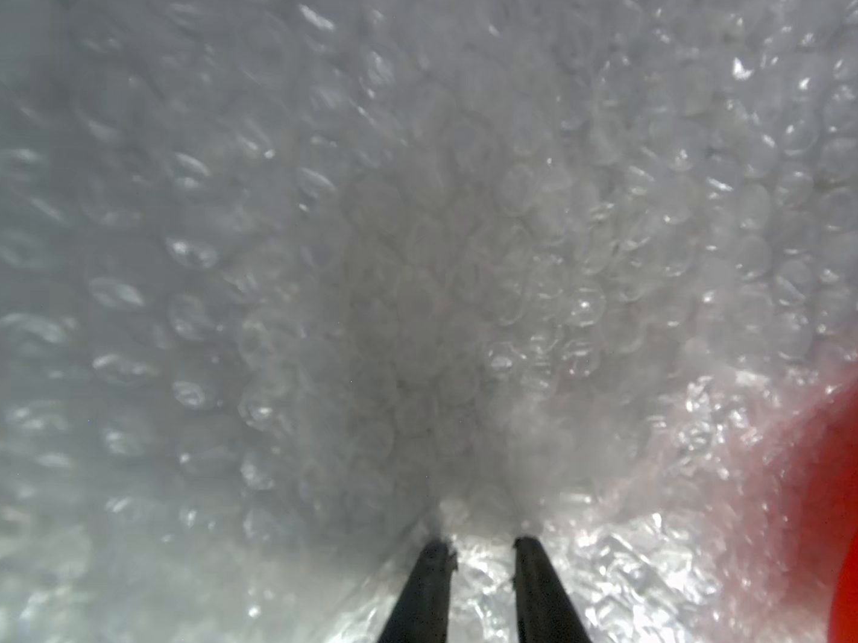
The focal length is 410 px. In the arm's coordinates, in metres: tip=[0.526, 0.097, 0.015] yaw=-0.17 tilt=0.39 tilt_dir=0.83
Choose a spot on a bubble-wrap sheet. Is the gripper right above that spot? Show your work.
Bubble-wrap sheet: pixel (362, 271)
Where the gripper would land: (485, 568)
Gap right in the image ≈ -0.024 m
Gap up in the image ≈ 0.065 m
Image right, in the arm's axes = (cos(yaw), sin(yaw)) = (cos(-0.17), sin(-0.17)) = (0.986, -0.169)
Image up, in the arm's axes = (-sin(yaw), cos(yaw)) = (0.169, 0.986)
Move = gap right * image right + gap up * image up = -0.024 * (0.986, -0.169) + 0.065 * (0.169, 0.986) = (-0.013, 0.068) m
Goal = tip + move = (0.526, 0.097) + (-0.013, 0.068) = (0.513, 0.165) m
Length of the move = sqrt((-0.013)^2 + 0.068^2) = 0.069 m
Lined up (within 0.02 m)? 0.069 >= 0.02, so no
